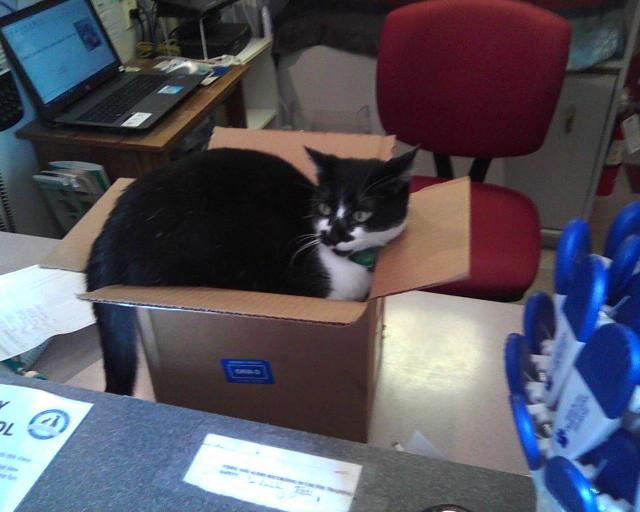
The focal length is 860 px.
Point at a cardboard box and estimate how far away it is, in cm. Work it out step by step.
Pixel: (283, 323)
Edge pixels: (148, 356), (466, 245)
Size in pixels = √((466 − 148)² + (356 − 245)²) = 337 px
Actual size ≈ 40.8 cm
Depth = focal length × actual size ÷ size in pixels = 860 × 40.8 ÷ 337 = 104.1 cm
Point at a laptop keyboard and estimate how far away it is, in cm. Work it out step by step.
Pixel: (123, 99)
Edge pixels: (80, 120), (162, 75)
Size in pixels = √((162 − 80)² + (120 − 75)²) = 94 px
Actual size ≈ 19.5 cm
Depth = focal length × actual size ÷ size in pixels = 860 × 19.5 ÷ 94 = 178.4 cm
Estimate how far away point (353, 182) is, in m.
1.23
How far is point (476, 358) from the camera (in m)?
1.19
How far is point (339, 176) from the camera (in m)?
1.24
